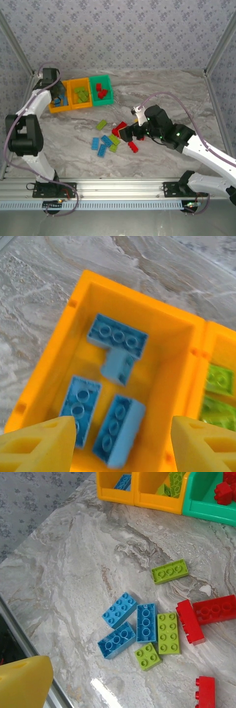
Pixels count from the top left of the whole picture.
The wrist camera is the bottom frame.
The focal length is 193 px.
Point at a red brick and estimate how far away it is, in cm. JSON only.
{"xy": [205, 693], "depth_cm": 23.9}
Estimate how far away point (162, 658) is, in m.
0.30
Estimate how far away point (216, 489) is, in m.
0.38
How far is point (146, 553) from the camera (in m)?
0.40
